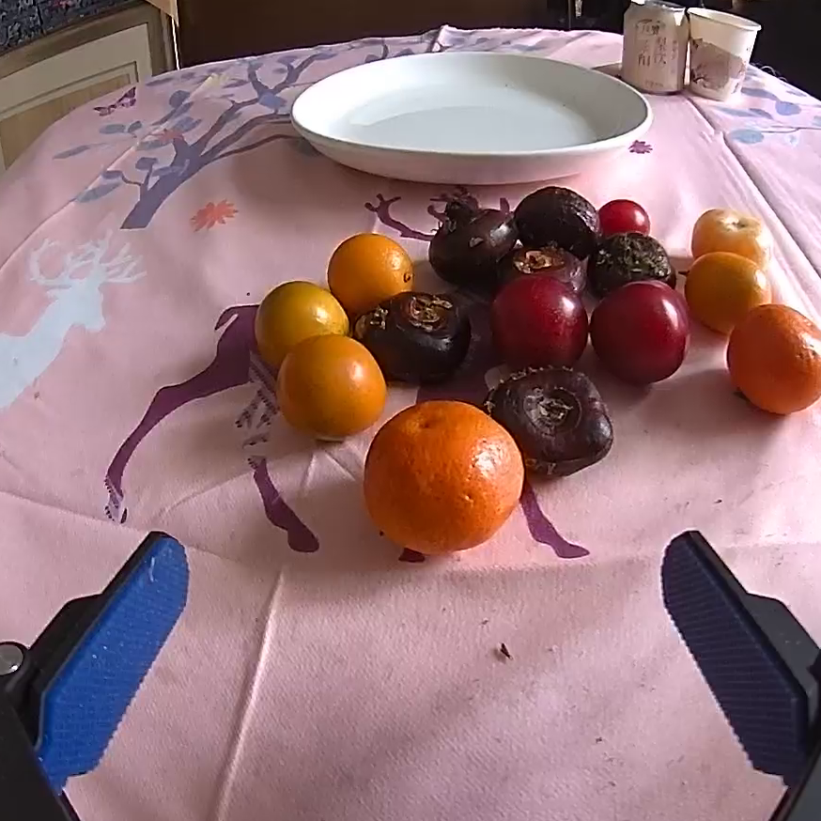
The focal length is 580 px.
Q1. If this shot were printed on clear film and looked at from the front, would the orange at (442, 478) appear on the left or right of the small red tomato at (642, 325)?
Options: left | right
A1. left

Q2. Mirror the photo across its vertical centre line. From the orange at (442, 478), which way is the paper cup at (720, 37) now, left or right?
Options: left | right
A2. left

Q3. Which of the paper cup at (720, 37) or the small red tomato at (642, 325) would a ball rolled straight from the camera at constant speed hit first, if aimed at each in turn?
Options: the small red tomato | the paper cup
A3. the small red tomato

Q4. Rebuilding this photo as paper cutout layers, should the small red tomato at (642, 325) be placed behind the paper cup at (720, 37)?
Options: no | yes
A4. no

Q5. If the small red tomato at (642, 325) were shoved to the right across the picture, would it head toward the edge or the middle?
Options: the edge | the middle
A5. the edge

